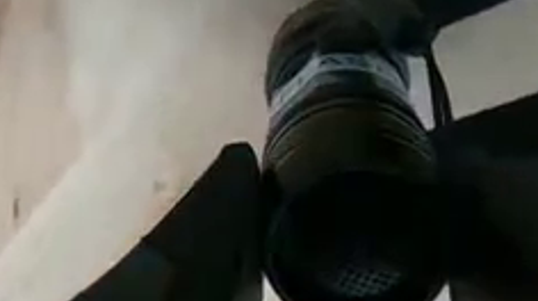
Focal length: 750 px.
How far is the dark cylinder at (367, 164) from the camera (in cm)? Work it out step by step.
True size ≈ 2.2 cm
Edges: (265, 167), (434, 163)
Apparent size = √((434 - 265)² + (167 - 163)²) = 169 px
Depth = focal length × true size / apparent size = 750 × 2.2 / 169 = 9.8 cm
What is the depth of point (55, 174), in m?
0.205
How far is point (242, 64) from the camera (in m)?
0.201
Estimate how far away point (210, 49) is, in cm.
20.0
